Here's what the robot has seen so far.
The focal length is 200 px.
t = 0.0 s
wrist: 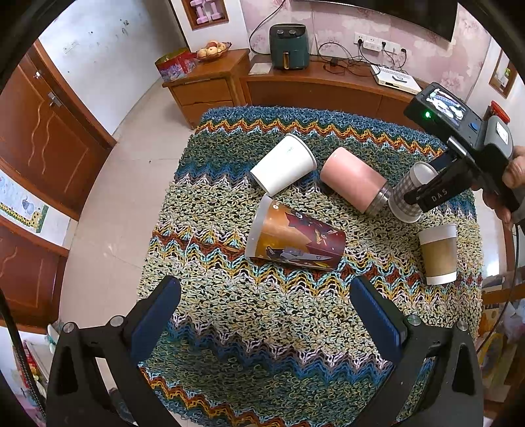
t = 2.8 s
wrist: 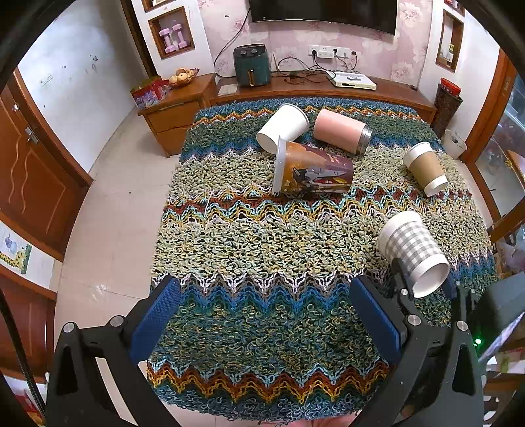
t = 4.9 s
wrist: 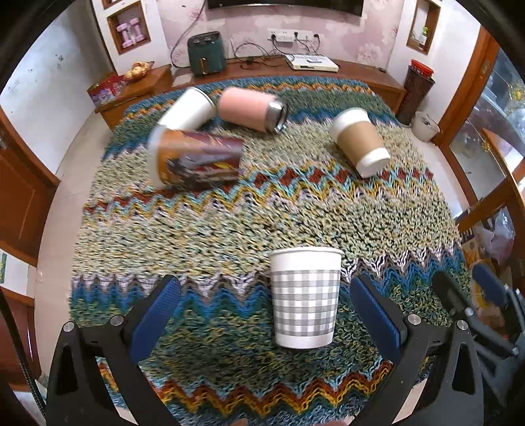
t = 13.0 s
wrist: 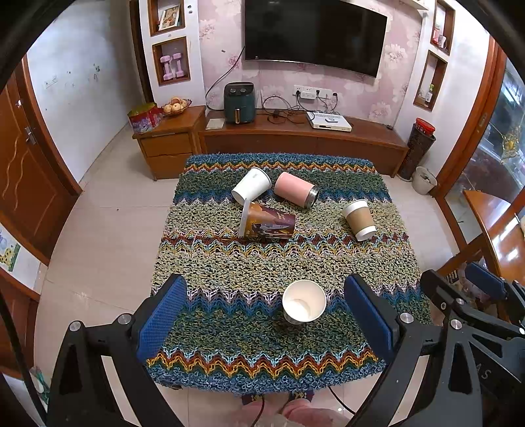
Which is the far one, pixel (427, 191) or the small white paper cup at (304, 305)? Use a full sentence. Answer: Of the two, pixel (427, 191) and the small white paper cup at (304, 305), the farther is pixel (427, 191).
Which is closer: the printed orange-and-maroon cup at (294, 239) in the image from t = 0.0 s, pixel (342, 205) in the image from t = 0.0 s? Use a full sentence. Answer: In the comparison between the printed orange-and-maroon cup at (294, 239) in the image from t = 0.0 s and pixel (342, 205) in the image from t = 0.0 s, the closer to the camera is the printed orange-and-maroon cup at (294, 239) in the image from t = 0.0 s.
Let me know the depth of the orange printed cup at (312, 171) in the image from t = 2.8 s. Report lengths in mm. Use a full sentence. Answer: The estimated depth of the orange printed cup at (312, 171) in the image from t = 2.8 s from the camera is 259 millimetres.
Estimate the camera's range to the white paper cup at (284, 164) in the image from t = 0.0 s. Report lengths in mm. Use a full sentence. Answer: The camera is separated from the white paper cup at (284, 164) in the image from t = 0.0 s by 279 millimetres.
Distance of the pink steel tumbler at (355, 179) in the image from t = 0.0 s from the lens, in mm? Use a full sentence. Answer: The z-distance from the camera to the pink steel tumbler at (355, 179) in the image from t = 0.0 s is 255 millimetres.
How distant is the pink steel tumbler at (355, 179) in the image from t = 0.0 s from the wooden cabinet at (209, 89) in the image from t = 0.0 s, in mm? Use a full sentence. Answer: The distance separating the wooden cabinet at (209, 89) in the image from t = 0.0 s and the pink steel tumbler at (355, 179) in the image from t = 0.0 s is roughly 1132 millimetres.
